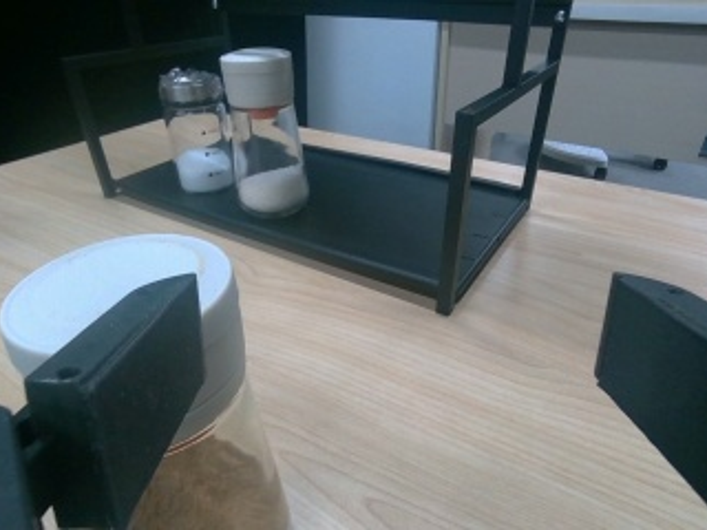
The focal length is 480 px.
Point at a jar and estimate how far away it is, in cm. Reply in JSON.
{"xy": [270, 177], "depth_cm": 45.8}
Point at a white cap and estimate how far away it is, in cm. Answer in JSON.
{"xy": [255, 67], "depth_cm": 40.1}
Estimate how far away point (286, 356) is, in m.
0.328
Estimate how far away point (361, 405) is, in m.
0.287
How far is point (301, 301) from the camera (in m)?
0.387
